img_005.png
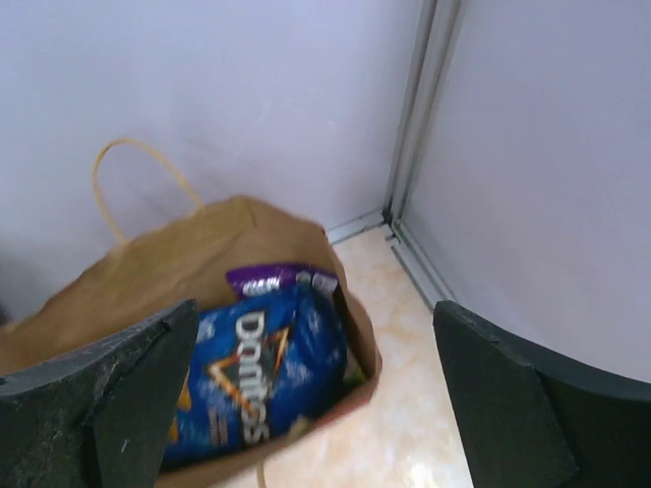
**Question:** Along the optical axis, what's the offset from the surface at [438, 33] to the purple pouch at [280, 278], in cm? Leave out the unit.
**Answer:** 6.9

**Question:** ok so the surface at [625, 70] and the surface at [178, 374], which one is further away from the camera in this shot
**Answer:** surface at [625, 70]

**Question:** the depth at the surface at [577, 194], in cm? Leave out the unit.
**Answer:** 33.3

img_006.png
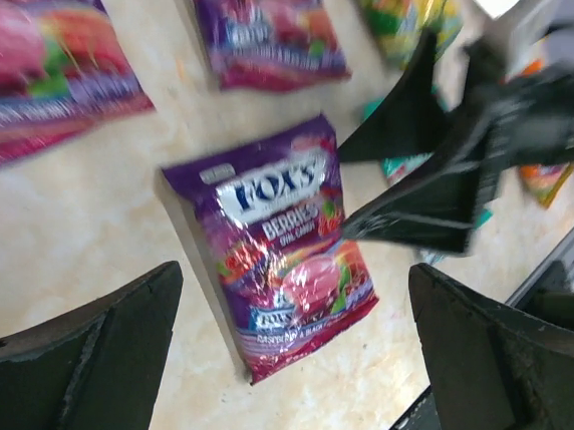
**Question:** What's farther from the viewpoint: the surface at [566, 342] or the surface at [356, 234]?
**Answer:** surface at [356, 234]

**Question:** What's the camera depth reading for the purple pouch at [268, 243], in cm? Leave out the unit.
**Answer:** 27.0

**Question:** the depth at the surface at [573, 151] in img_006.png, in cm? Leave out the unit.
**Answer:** 23.4

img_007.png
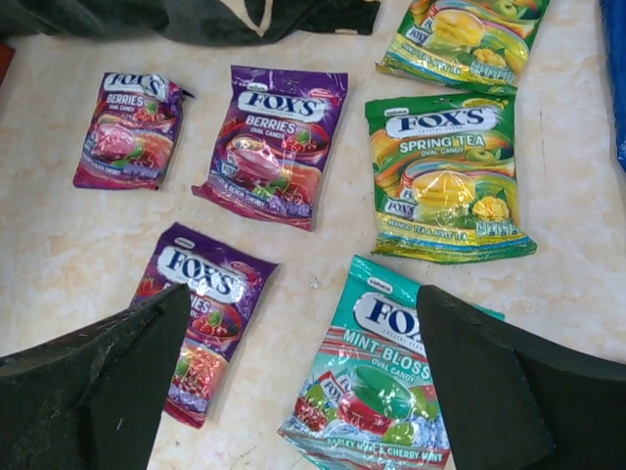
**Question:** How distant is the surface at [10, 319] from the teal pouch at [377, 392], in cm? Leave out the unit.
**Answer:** 43.9

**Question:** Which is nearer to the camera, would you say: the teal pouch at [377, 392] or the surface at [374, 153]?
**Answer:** teal pouch at [377, 392]

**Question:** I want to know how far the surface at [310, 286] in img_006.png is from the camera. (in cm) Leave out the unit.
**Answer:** 28.6

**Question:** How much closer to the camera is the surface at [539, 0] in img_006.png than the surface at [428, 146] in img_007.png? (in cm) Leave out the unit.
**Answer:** 14.7

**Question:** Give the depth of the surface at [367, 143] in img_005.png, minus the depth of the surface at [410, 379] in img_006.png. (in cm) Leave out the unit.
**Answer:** 13.9

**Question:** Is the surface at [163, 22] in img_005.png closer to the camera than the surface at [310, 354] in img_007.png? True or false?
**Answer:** True.

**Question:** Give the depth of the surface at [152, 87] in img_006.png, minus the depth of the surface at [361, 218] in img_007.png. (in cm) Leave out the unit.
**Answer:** -10.9

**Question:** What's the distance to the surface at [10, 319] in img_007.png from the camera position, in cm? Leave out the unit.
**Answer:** 45.3

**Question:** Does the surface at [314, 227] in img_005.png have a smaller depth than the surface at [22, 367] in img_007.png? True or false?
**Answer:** False.

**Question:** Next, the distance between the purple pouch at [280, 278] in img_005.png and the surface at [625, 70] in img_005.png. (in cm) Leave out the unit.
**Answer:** 35.3

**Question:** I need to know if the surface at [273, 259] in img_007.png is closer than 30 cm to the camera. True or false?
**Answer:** False.

